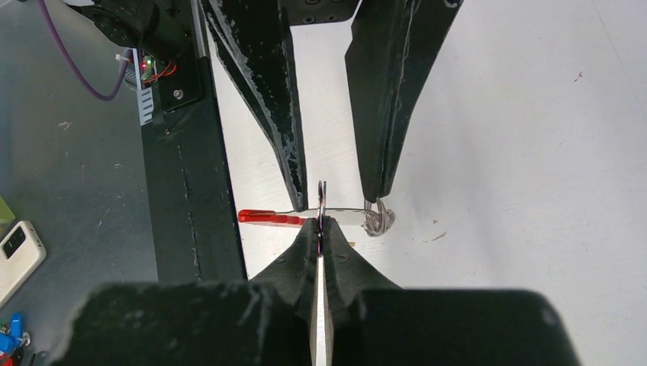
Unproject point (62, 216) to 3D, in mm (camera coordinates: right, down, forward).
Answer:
(-416, 48, 518)

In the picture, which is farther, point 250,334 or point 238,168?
point 238,168

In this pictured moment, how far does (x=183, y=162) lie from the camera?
461 mm

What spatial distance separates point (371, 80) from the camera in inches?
4.69

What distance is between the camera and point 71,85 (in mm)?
552

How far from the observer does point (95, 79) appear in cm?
53.5

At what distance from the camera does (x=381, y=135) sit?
0.121 metres

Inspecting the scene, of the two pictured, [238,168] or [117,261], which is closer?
[238,168]

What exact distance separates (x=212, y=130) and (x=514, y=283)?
40.7cm

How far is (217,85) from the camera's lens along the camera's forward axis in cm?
46.3

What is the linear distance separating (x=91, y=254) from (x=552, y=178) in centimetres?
61.2

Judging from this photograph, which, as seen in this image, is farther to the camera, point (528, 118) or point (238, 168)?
point (238, 168)

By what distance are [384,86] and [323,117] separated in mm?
305

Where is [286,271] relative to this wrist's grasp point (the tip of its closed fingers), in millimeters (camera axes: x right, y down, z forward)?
(-8, 4, -64)

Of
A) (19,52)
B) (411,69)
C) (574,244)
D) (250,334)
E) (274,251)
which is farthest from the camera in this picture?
(19,52)

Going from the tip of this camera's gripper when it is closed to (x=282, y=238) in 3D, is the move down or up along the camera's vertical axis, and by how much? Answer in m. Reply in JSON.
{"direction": "down", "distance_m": 0.046}

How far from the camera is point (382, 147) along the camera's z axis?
4.87 inches

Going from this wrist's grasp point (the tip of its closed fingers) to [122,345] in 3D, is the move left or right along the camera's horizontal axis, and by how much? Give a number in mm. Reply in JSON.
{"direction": "left", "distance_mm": 17}

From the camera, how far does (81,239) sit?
0.501 metres

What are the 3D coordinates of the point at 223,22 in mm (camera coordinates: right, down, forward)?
(-27, -44, 89)

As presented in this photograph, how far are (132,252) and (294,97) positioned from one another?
46.5 cm

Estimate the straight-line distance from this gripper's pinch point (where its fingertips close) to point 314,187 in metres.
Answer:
0.252

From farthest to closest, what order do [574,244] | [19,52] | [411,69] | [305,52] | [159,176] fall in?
[19,52] > [159,176] > [305,52] > [574,244] > [411,69]

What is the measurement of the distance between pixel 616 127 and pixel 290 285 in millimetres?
391

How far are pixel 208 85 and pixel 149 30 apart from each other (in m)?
0.097

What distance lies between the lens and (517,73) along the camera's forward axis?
0.352 metres

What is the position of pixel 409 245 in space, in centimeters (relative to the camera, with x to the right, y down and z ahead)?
(9.4, 6.5, 36.1)
